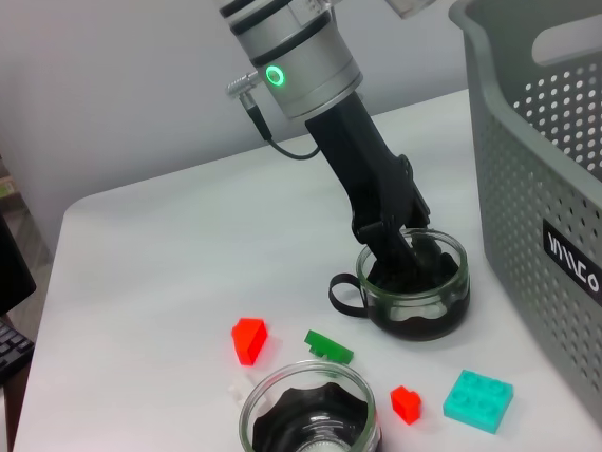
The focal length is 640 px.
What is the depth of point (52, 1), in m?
0.639
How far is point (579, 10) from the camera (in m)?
0.447
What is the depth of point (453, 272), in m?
0.440
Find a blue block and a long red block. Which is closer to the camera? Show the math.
Blue block: at (480, 399), depth ≈ 37.8 cm
Long red block: at (249, 333), depth ≈ 45.9 cm
Depths: 37.8 < 45.9
Closer: blue block
